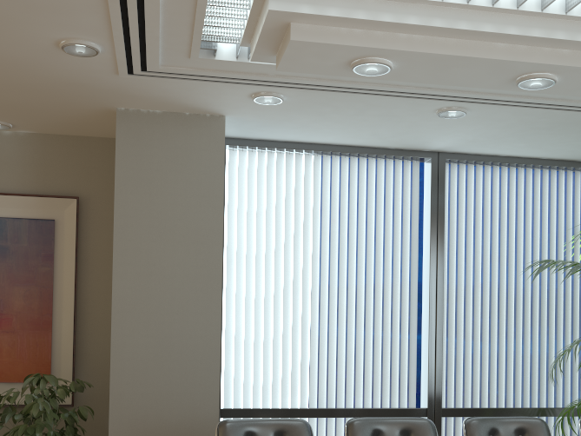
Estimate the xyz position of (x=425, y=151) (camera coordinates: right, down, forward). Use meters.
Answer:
(1.19, -0.58, 6.83)

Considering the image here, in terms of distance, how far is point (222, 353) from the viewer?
6427mm

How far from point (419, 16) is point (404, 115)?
6.37 feet

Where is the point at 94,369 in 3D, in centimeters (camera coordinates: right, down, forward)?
(-164, 127, 635)

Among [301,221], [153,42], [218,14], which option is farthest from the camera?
[301,221]

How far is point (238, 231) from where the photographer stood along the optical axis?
654 cm

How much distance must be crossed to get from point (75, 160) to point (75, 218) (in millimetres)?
500

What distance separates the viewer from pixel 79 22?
165 inches

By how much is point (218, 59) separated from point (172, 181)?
52.7 inches

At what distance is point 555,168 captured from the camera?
279 inches

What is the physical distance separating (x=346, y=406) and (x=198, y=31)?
11.7 ft

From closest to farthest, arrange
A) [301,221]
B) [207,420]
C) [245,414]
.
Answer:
1. [207,420]
2. [245,414]
3. [301,221]

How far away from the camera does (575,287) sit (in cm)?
701

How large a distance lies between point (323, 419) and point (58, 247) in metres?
2.66

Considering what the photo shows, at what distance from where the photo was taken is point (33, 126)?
20.8 feet

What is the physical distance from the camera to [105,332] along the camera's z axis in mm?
6409

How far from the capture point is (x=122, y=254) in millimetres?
5612

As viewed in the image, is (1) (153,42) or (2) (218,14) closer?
(2) (218,14)

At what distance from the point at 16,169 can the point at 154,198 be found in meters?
1.50

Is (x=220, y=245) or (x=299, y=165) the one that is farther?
(x=299, y=165)

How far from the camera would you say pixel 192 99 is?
5503 mm

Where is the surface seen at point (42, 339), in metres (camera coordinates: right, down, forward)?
(-2.04, 1.00, 6.28)

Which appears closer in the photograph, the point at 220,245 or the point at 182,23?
the point at 182,23
